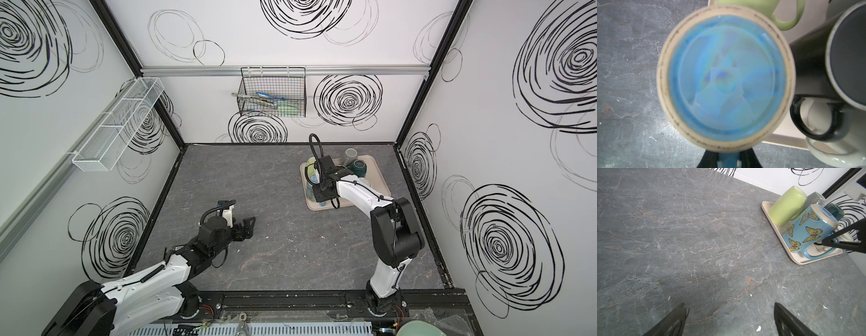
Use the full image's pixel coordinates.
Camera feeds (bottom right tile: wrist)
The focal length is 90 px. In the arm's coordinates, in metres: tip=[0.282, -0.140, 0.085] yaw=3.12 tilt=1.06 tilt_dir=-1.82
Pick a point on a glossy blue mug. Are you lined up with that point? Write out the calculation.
Glossy blue mug: pixel (806, 232)
Going straight down, the gripper lands at: (712, 309)
Offset right in the image: about 0.232 m
Offset up in the image: about 0.177 m
Image right, in the arm's axes = (cos(yaw), sin(yaw)) = (cos(3.12), sin(3.12)) = (-1.000, 0.022)
Image up, in the arm's axes = (-sin(yaw), cos(yaw)) = (-0.022, -1.000)
Move = offset right * image right + offset up * image up = 0.232 * (-1.000, 0.022) + 0.177 * (-0.022, -1.000) = (-0.236, -0.172) m
Target = tip + move = (0.282, -0.140) + (-0.236, -0.172) = (0.046, -0.312) m
Length of the move = sqrt((-0.236)^2 + (-0.172)^2) = 0.292 m
Lined up (within 0.02 m)? 0.292 >= 0.02, so no
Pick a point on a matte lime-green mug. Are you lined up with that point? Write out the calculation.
Matte lime-green mug: pixel (786, 206)
Going straight down, the gripper lands at: (712, 309)
Offset right in the image: about 0.202 m
Offset up in the image: about 0.278 m
Image right, in the arm's axes = (cos(yaw), sin(yaw)) = (cos(3.12), sin(3.12)) = (-1.000, 0.022)
Image up, in the arm's axes = (-sin(yaw), cos(yaw)) = (-0.022, -1.000)
Move = offset right * image right + offset up * image up = 0.202 * (-1.000, 0.022) + 0.278 * (-0.022, -1.000) = (-0.208, -0.274) m
Target = tip + move = (0.282, -0.140) + (-0.208, -0.274) = (0.074, -0.414) m
Length of the move = sqrt((-0.208)^2 + (-0.274)^2) = 0.344 m
Lined up (within 0.02 m)? 0.344 >= 0.02, so no
